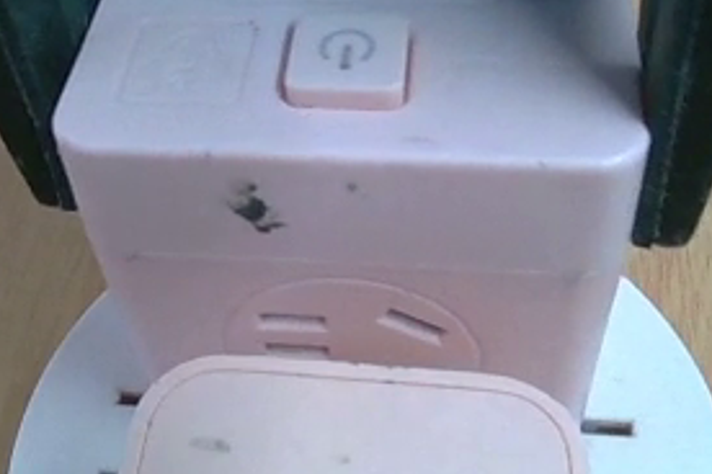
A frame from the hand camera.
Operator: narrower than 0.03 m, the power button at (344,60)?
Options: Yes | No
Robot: Yes
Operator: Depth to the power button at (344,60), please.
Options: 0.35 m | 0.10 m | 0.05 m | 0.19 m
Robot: 0.10 m
